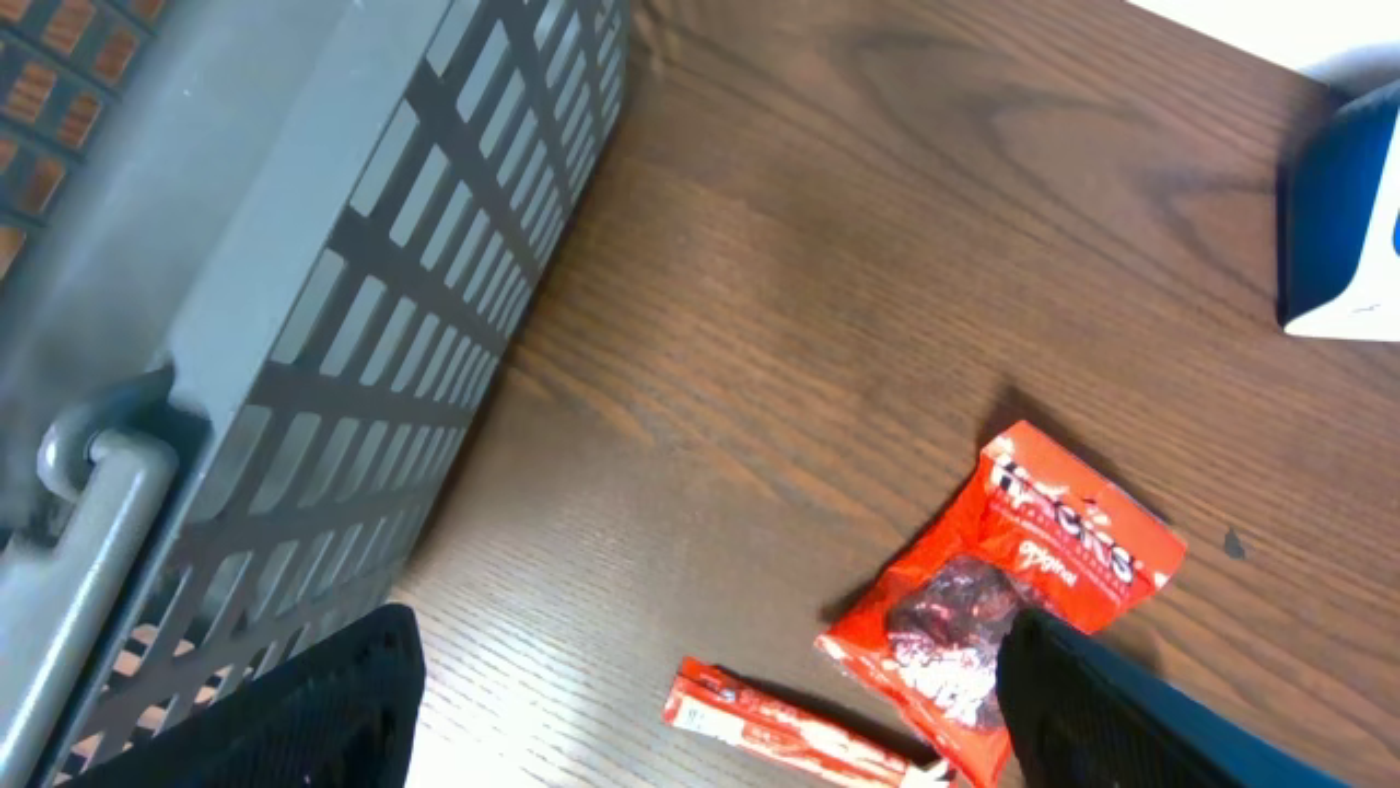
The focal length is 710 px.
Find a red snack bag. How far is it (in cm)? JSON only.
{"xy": [1042, 539], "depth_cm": 34.6}
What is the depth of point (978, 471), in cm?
37.1
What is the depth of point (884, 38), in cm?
41.0
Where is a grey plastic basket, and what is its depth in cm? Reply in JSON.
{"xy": [278, 265], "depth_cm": 11.9}
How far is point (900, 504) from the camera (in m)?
0.380
